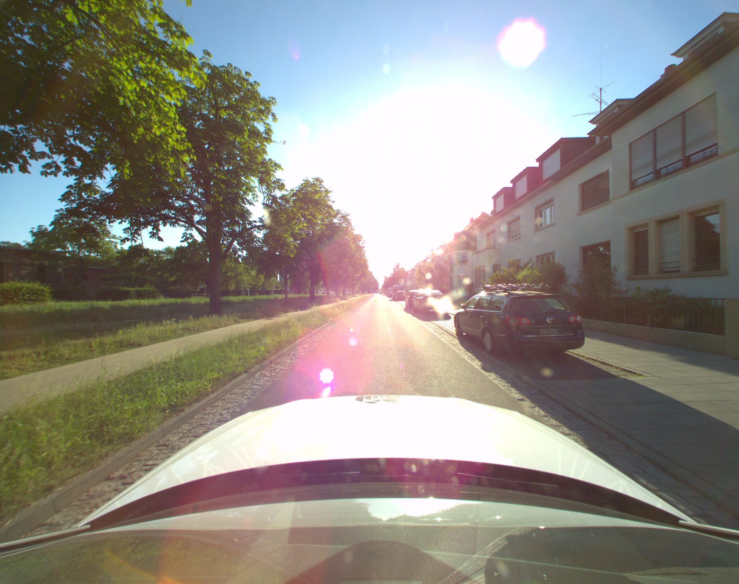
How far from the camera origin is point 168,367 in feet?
16.8

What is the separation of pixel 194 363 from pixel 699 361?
31.2 feet

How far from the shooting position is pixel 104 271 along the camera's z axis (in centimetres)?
4638

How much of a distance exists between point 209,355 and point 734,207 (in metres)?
13.0

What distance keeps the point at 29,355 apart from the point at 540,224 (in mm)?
23668

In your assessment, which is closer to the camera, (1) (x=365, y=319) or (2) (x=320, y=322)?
(2) (x=320, y=322)

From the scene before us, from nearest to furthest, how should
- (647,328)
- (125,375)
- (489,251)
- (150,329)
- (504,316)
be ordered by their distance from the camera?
(125,375) < (504,316) < (647,328) < (150,329) < (489,251)

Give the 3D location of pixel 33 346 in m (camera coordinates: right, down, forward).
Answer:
(-7.80, 1.26, 6.32)

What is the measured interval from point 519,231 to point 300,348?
59.9ft

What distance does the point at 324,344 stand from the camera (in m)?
8.29

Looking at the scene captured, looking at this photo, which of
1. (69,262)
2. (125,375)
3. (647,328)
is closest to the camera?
(125,375)

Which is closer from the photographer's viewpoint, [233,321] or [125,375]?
[125,375]

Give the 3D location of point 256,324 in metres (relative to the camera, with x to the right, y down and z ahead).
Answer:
(-5.26, 1.49, 12.29)

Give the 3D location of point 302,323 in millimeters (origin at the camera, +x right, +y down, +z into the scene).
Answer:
(-2997, 1365, 11518)

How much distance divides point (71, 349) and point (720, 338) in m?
14.0

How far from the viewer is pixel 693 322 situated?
659 cm

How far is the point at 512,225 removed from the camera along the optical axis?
20981 millimetres

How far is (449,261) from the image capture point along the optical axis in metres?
40.3

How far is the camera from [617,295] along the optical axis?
9063mm

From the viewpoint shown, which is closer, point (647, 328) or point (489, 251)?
point (647, 328)

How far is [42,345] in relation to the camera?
21.1ft

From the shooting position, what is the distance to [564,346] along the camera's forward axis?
18.0 feet

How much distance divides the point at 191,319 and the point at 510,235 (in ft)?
70.0
